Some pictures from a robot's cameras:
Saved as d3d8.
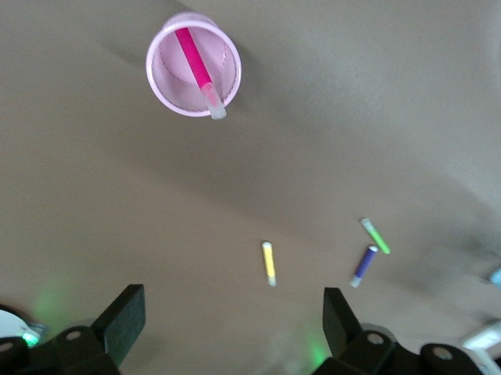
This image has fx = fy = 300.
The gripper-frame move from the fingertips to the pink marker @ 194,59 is 0.05 m to the left, 0.19 m up and 0.17 m forward.
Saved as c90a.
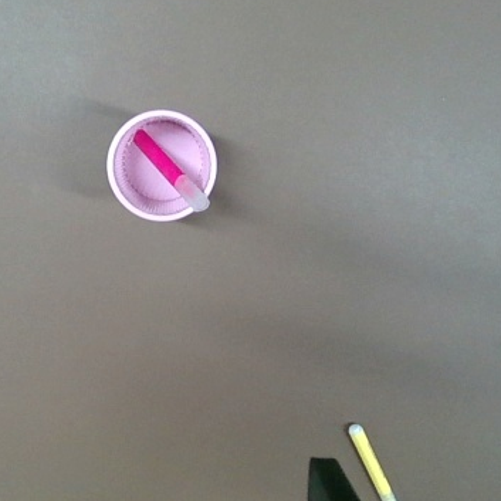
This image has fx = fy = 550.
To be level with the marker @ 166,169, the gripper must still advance 0.33 m.
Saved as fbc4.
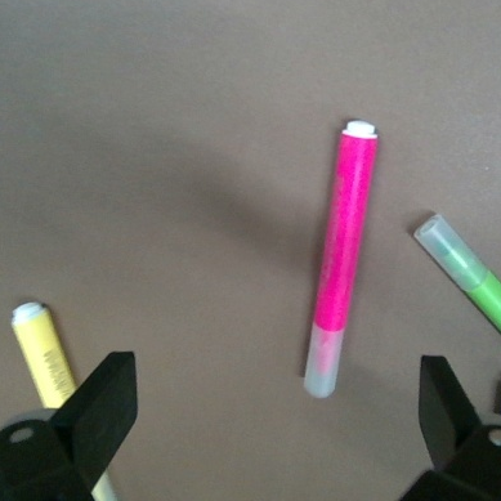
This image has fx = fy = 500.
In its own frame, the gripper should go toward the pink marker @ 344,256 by 0.03 m to the right and 0.03 m up.
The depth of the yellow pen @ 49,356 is 0.25 m.
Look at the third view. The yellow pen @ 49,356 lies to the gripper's left.
